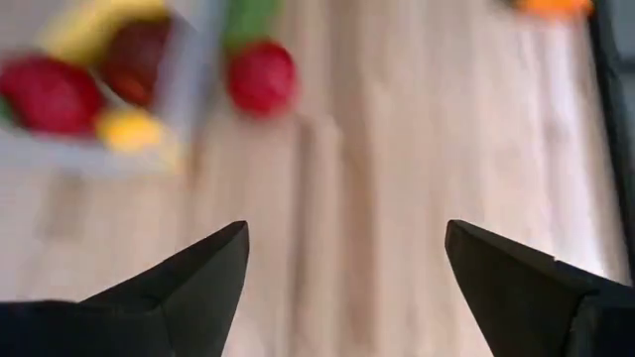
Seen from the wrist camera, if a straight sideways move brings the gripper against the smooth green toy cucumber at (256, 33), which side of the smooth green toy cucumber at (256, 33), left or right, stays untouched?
left
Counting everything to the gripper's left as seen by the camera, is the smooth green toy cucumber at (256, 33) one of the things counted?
yes
